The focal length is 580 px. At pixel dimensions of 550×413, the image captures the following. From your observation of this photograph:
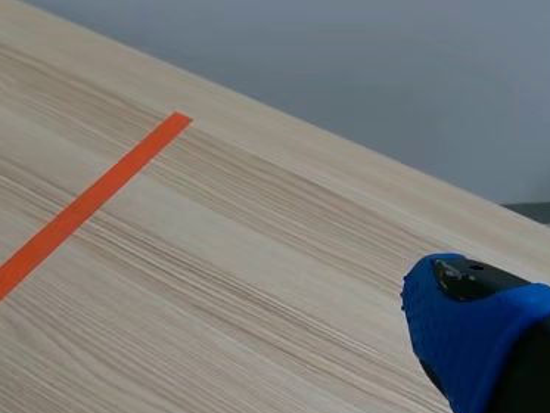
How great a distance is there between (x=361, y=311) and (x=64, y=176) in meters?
0.254

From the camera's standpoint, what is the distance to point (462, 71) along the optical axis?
1182mm

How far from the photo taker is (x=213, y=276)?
1.352 feet

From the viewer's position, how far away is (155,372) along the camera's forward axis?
13.87 inches

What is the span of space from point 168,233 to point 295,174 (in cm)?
12.8

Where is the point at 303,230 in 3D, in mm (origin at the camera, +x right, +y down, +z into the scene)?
(21, 20, 459)

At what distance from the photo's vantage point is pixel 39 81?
1.730 ft

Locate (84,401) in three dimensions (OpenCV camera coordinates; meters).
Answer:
(-0.114, 0.117, 0.330)

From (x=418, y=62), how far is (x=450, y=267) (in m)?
1.122

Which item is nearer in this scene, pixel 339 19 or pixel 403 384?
pixel 403 384

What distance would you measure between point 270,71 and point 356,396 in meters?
0.861

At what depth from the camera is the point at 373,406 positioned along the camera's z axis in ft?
1.198

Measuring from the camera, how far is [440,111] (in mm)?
1255

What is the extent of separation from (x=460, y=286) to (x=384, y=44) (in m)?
1.086

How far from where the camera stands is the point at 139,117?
519mm

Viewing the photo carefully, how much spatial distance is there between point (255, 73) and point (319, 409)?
0.869 m

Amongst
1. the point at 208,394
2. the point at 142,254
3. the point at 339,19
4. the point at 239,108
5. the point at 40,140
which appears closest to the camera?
the point at 208,394

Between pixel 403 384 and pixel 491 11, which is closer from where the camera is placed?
pixel 403 384

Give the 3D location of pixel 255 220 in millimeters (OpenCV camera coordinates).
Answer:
(-16, 11, 457)

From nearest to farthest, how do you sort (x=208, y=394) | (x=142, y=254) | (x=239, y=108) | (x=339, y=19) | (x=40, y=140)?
(x=208, y=394) → (x=142, y=254) → (x=40, y=140) → (x=239, y=108) → (x=339, y=19)

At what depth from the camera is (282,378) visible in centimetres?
36.7

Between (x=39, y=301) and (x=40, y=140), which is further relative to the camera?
(x=40, y=140)

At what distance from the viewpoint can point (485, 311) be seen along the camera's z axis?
0.300 feet
